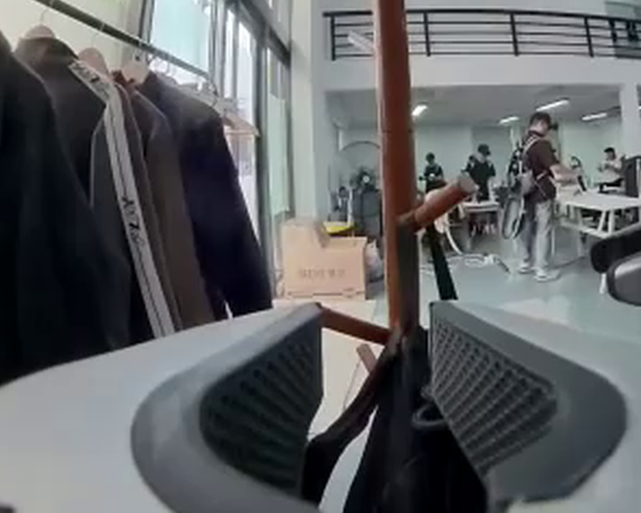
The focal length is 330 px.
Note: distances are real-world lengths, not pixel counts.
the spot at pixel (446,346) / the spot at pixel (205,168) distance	73.2 cm
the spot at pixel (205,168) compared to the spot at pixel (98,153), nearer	the spot at pixel (98,153)
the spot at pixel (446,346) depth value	9.2 cm
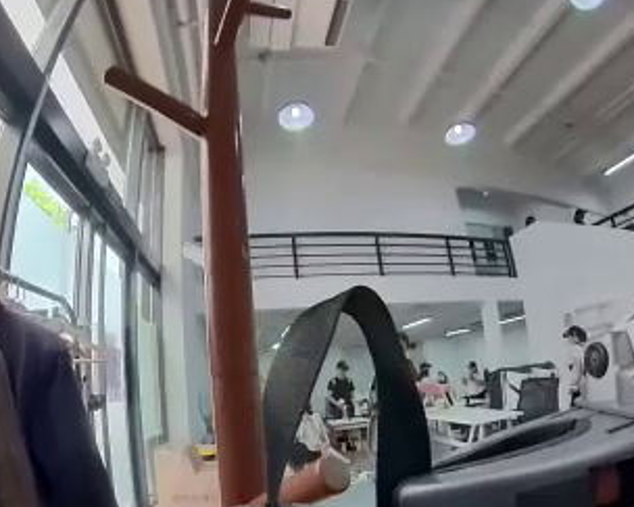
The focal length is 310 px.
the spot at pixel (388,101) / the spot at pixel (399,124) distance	61.4 cm
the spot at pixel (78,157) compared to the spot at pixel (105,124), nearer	the spot at pixel (78,157)
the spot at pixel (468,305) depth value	537.6 cm
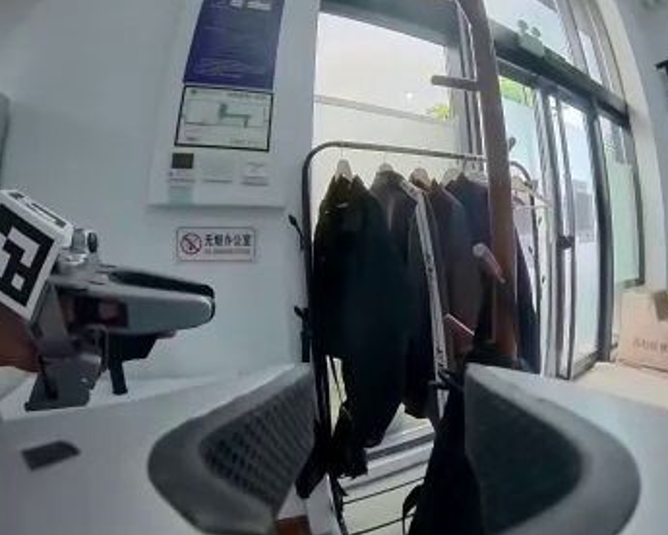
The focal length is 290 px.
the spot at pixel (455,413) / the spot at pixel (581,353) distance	251.2 cm
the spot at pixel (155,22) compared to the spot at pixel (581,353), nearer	the spot at pixel (155,22)
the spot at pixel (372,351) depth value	77.1 cm
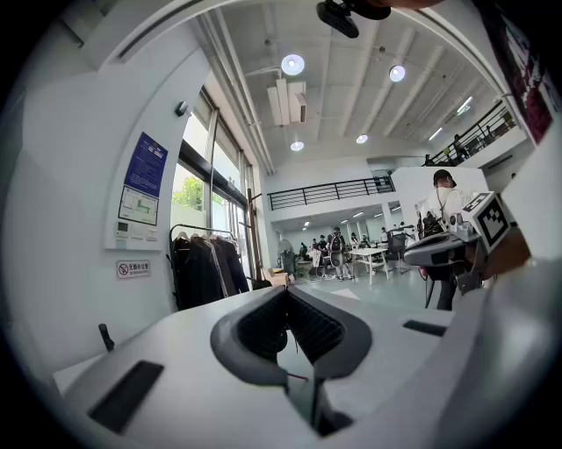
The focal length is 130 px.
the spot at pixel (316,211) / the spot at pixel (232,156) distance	360.6 cm
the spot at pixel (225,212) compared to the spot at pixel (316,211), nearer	the spot at pixel (225,212)
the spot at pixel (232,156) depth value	340.8 cm
